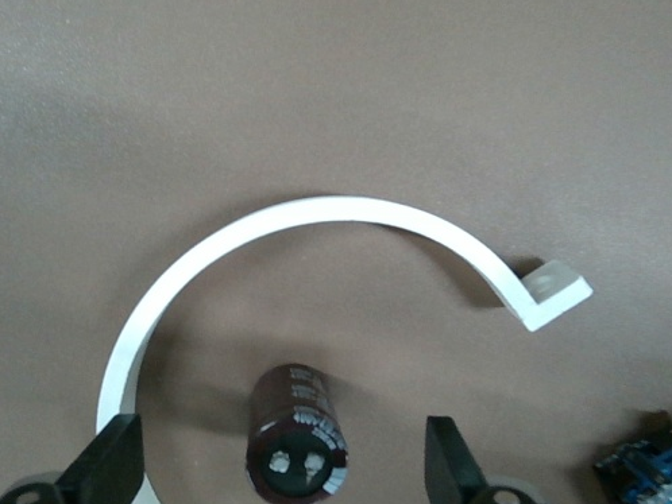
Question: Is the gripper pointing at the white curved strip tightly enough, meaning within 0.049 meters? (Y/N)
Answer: N

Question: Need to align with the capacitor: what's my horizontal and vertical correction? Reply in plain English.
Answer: 0.005 meters to the right and 0.014 meters up to line up with the capacitor.

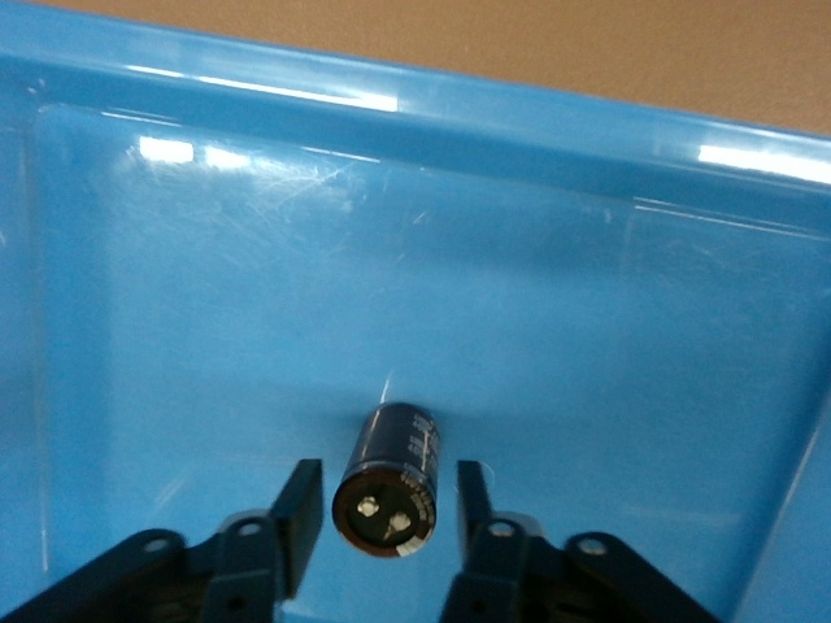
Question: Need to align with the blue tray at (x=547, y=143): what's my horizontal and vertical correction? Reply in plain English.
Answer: 0.045 meters to the right and 0.111 meters up to line up with the blue tray.

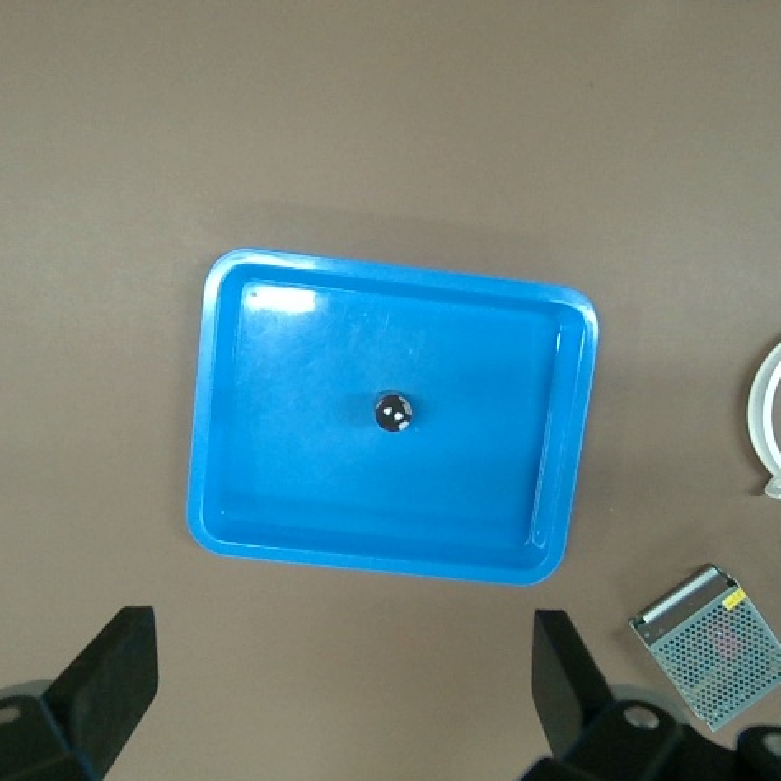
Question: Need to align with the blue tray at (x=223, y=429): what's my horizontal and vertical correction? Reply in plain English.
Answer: 0.132 meters to the left and 0.004 meters up to line up with the blue tray.

